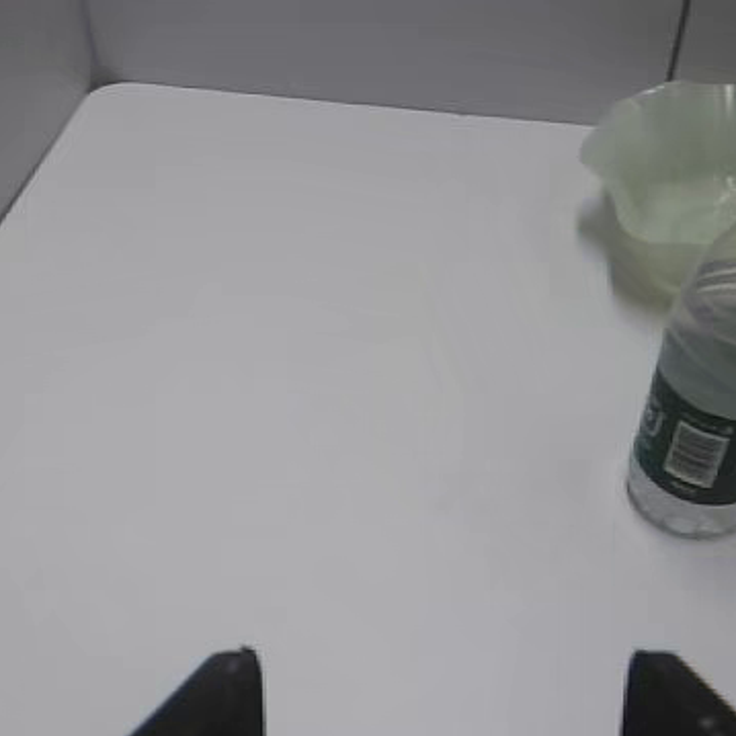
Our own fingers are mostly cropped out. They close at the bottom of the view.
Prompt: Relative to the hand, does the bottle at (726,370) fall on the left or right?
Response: right

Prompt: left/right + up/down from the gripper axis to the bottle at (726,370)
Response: 11.4 centimeters to the right, 3.6 centimeters down

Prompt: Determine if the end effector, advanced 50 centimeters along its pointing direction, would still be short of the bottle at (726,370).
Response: Nope

